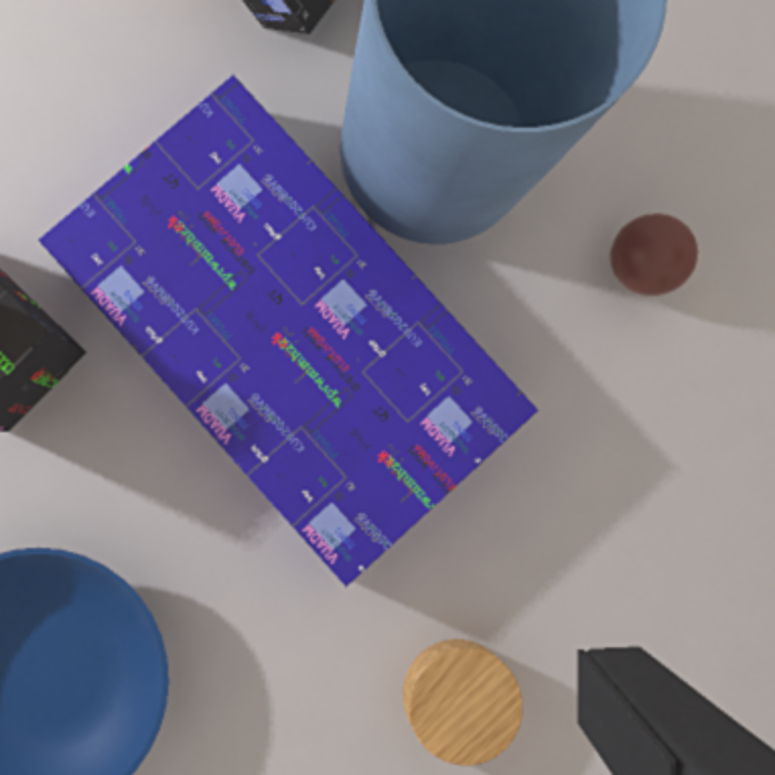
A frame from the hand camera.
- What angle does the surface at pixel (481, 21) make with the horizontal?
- 89 deg
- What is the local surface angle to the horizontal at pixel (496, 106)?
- 0 deg
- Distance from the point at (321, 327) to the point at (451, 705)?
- 7.7 in
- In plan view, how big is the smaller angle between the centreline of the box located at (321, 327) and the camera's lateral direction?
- 48 deg
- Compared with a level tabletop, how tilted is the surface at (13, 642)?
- 0 deg
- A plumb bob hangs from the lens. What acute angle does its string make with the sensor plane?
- 82 deg
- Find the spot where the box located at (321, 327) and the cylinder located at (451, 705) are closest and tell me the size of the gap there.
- 2.3 in
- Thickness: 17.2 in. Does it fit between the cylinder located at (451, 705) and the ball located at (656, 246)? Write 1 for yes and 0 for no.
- 0
